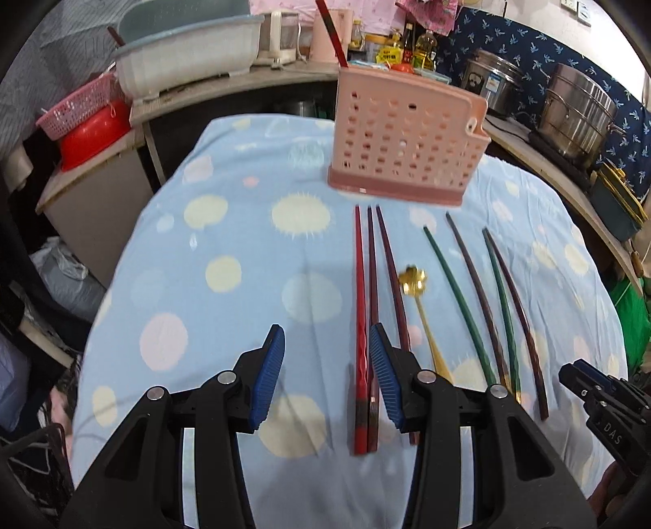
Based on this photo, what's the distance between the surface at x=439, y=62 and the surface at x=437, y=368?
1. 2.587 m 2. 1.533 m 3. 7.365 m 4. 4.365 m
2. 1.533 m

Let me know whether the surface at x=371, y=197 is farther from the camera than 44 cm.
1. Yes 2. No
2. No

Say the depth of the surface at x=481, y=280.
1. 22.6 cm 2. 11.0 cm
1. 22.6 cm

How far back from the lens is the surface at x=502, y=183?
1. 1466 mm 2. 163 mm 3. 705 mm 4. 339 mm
4. 339 mm

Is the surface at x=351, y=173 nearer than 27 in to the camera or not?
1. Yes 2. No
1. Yes

